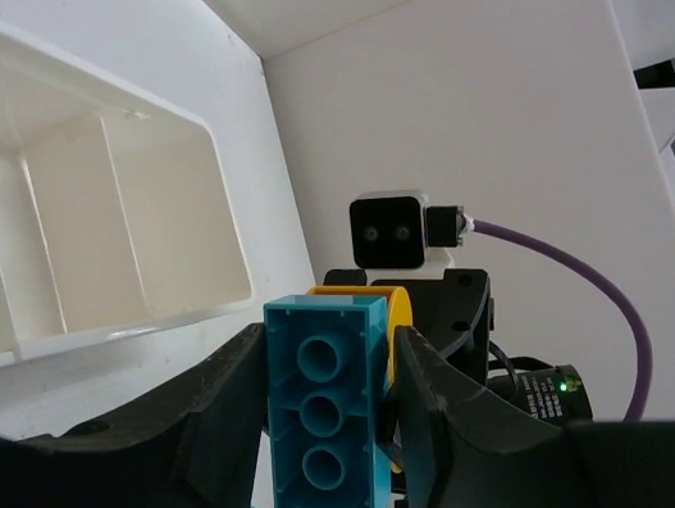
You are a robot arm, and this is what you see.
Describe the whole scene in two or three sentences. Two dark gripper fingers hold a teal toy brick, its hollow underside with three round tubes facing the camera. A white container with dividers is on the left, against pale surfaces. Behind the brick are a yellow part and black equipment, including a small box-shaped device with a purple cable.
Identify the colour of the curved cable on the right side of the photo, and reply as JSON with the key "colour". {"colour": "purple"}
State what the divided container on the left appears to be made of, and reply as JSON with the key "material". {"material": "plastic"}
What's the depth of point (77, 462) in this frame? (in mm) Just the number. 48
